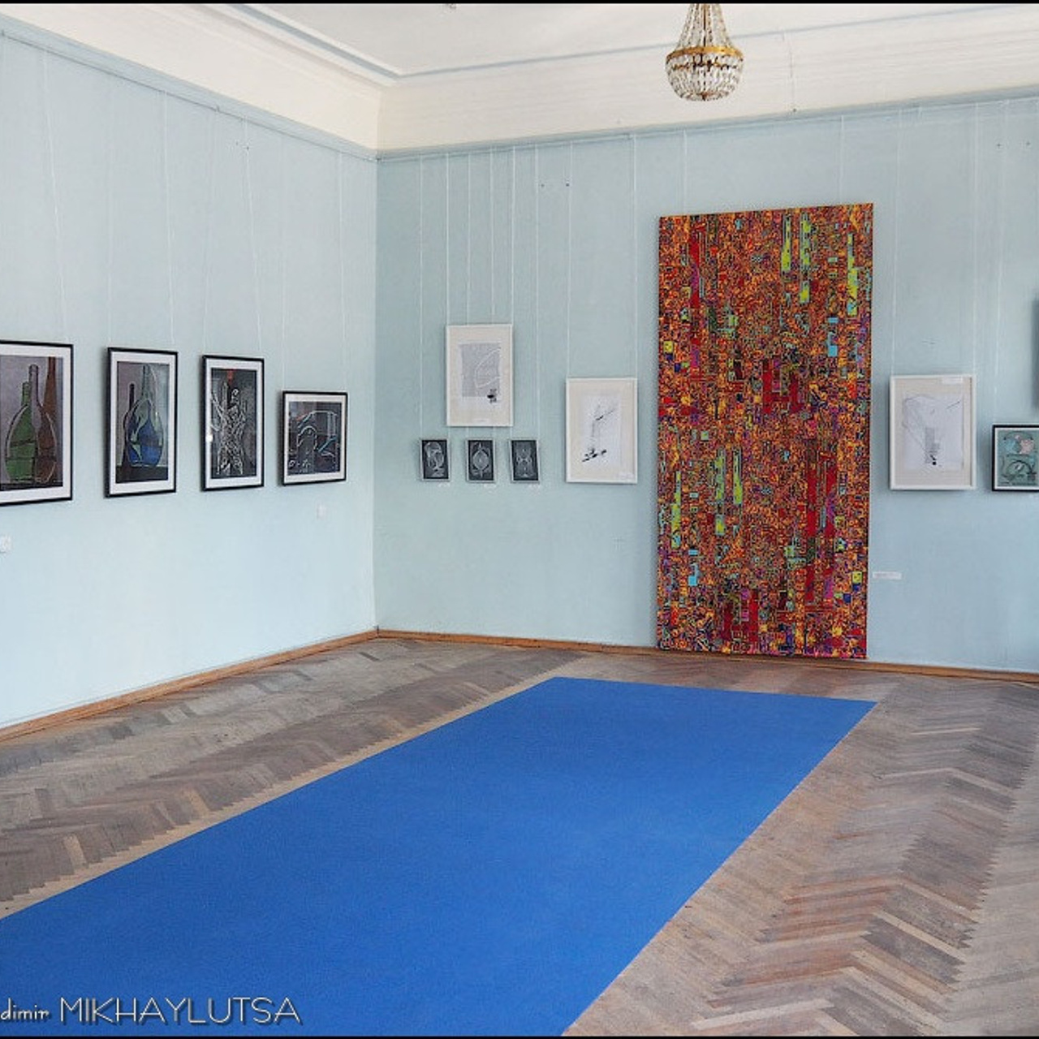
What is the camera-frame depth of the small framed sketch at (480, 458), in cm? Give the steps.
Edges: (480, 438), (480, 482)
Physical span across the line of sight ≈ 31.3 cm
Span in pixels = 482 − 438 = 44 px
Focal length ≈ 1360 px
Depth = focal length × physical span ÷ span in pixels = 1360 × 31.3 ÷ 44 = 967.5 cm
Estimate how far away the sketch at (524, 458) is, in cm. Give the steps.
Edges: (523, 439), (525, 482)
Physical span across the line of sight ≈ 30.7 cm
Span in pixels = √((525 − 523)² + (482 − 439)²) = 43 px
Depth = focal length × physical span ÷ span in pixels = 1360 × 30.7 ÷ 43 = 971.0 cm
